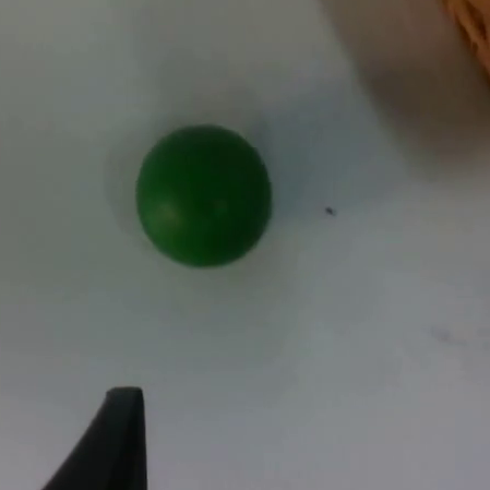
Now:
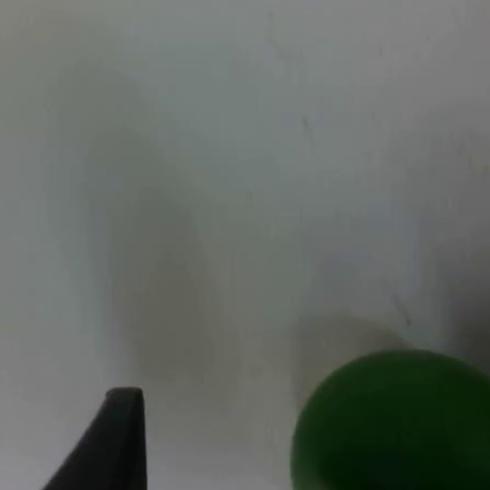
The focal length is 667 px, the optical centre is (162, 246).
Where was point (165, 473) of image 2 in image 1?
[67, 222]
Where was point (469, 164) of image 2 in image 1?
[246, 32]
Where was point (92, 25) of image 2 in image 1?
out of view
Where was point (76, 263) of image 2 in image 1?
[9, 94]
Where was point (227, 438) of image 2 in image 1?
[105, 200]
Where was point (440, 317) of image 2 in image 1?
[231, 125]
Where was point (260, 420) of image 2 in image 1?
[125, 189]
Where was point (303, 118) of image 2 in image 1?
[147, 4]
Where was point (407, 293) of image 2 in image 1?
[211, 111]
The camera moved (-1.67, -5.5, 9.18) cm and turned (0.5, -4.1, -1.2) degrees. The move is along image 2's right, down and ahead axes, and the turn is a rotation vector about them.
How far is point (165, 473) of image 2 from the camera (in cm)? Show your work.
In image 1: (67, 222)
Lens distortion: small
With the camera's turn undone = (67, 222) rotated by (-0.5, 4.1, 1.2) degrees = (116, 227)
Shift in y = 227 − 473 = -246 px
Pixels from centre = 227 − 246 = -19 px
Depth = (focal length × move down − pixels from centre × move ahead) ÷ shift = (667 × (-5.5) − (-19) × 9.18) ÷ (-246) = (-3668.5 − (-174.42)) ÷ (-246) = -3494.08 ÷ (-246) = 14.2 cm
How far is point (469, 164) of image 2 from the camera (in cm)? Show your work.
In image 1: (246, 32)
Lens distortion: small
With the camera's turn undone = (246, 32) rotated by (-0.5, 4.1, 1.2) degrees = (299, 38)
Shift in x = 299 − 469 = -170 px
Pixels from centre = 299 − 162 = 137 px
Depth = (focal length × move right − pixels from centre × move ahead) ÷ shift = (667 × (-1.67) − 137 × 9.18) ÷ (-170) = (-1113.89 − 1257.66) ÷ (-170) = -2371.55 ÷ (-170) = 14.0 cm
